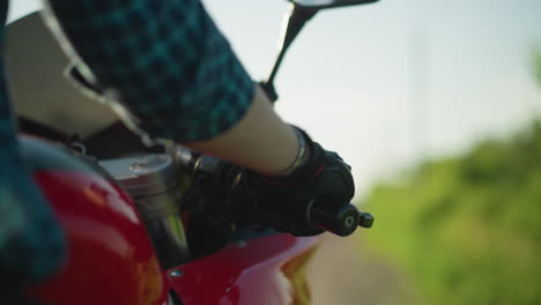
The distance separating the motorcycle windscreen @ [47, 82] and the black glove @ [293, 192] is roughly 40 cm.
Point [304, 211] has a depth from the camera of 66 cm.
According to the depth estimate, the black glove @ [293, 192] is 66 cm from the camera.
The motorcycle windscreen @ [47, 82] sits 82 cm from the camera.
